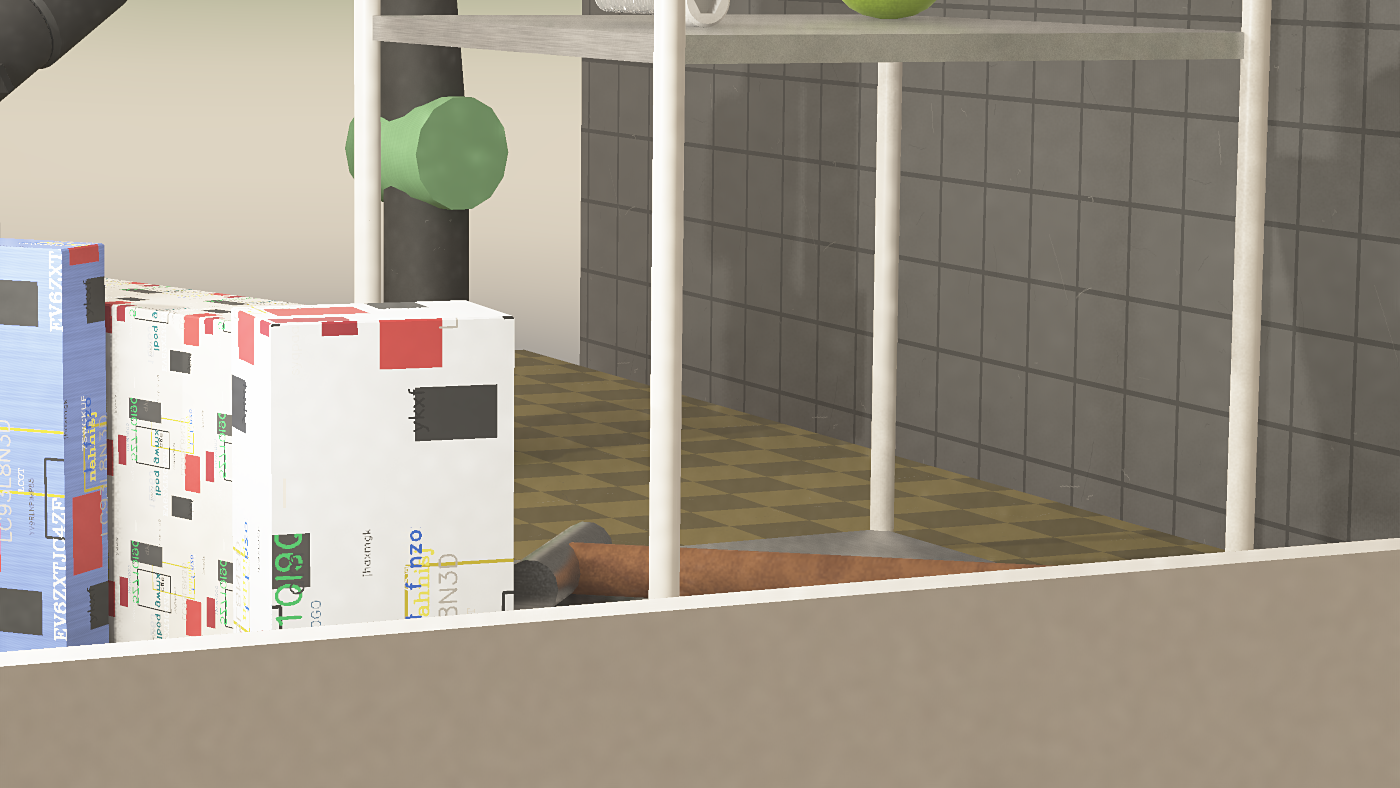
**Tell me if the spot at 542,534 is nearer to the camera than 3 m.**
Yes

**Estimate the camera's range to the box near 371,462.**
Depth: 1.39 m.

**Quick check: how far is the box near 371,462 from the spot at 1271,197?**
My estimate is 0.71 m.

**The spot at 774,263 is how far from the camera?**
Looks like 2.46 m.

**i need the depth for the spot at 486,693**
1.10 m, roughly.

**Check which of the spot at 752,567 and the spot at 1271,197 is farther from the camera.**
That's the spot at 1271,197.

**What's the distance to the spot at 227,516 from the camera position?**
Close to 1.49 m.

